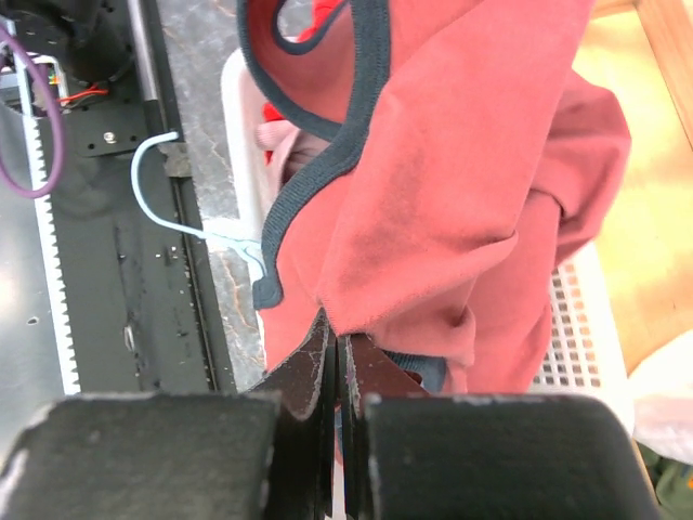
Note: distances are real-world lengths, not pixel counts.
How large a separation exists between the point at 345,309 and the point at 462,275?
4.5 centimetres

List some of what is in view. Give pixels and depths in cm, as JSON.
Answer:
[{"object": "white slatted plastic basket", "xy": [585, 326], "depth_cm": 31.8}]

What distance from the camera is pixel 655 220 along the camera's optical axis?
1.448ft

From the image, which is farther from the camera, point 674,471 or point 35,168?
point 35,168

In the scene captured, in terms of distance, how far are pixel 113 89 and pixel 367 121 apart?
36.6cm

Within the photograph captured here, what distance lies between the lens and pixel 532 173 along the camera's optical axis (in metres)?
0.16

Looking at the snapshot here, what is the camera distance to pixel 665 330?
16.75 inches

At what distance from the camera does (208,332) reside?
40.5 cm

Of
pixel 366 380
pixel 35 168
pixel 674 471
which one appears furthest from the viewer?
pixel 35 168

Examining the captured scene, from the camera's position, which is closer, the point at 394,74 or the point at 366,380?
the point at 366,380

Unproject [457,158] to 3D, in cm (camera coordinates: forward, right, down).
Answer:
(15.0, 4.0, -3.6)

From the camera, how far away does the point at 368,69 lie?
16.6cm

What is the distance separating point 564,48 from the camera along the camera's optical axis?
5.79 inches

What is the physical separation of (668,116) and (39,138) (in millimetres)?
658

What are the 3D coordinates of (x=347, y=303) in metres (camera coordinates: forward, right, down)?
(0.119, 0.001, 0.012)

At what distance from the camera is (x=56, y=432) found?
0.03 meters

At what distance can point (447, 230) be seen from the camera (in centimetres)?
14.8

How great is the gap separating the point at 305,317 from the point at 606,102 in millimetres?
184
